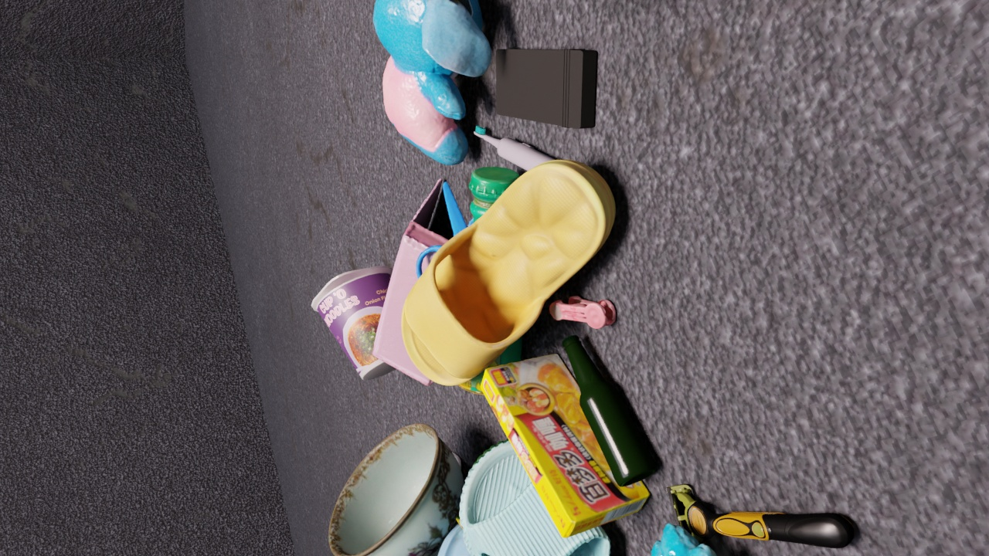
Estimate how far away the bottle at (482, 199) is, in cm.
65.5
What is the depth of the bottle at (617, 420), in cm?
55.4
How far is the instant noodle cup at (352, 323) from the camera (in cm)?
96.2
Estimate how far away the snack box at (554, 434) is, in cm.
57.8
